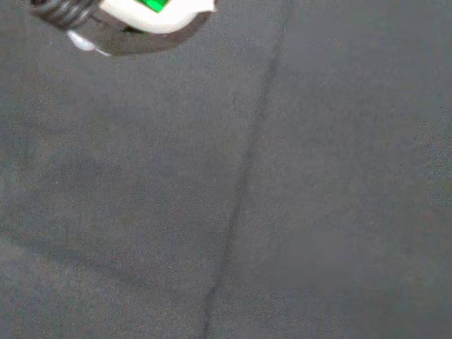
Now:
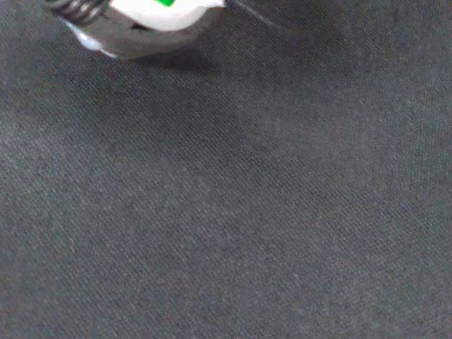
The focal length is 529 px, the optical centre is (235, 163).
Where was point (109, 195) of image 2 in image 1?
[41, 277]
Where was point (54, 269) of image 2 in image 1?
[14, 309]
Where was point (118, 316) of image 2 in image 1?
[40, 330]
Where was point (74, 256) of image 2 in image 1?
[23, 303]
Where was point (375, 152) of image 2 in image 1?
[163, 262]
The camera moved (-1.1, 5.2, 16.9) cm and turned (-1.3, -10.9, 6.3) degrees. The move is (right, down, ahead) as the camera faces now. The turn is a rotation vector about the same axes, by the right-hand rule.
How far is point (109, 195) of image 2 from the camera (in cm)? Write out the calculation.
Match in image 1: (41, 277)
Lens distortion: small
With the camera's turn undone = (41, 277) rotated by (1.3, 10.9, -6.3) degrees = (161, 274)
Parallax in y = 274 - 195 = 79 px
Pixels from centre = 274 - 163 = 111 px
Depth = (focal length · move down - pixels from centre · move ahead) / parallax = (529 · 5.2 - 111 · 16.9) / 79 = (2750.8 - 1875.9) / 79 = 874.9 / 79 = 11.1 cm
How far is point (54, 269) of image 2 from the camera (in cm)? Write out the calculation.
Match in image 1: (14, 309)
Lens distortion: small
With the camera's turn undone = (14, 309) rotated by (1.3, 10.9, -6.3) degrees = (141, 305)
Parallax in x = 141 - 54 = 87 px
Pixels from centre = 141 - 235 = -94 px
Depth = (focal length · move right - pixels from centre · move ahead) / parallax = (529 · (-1.1) - (-94) · 16.9) / 87 = (-581.9 - (-1588.6)) / 87 = 1006.7 / 87 = 11.6 cm
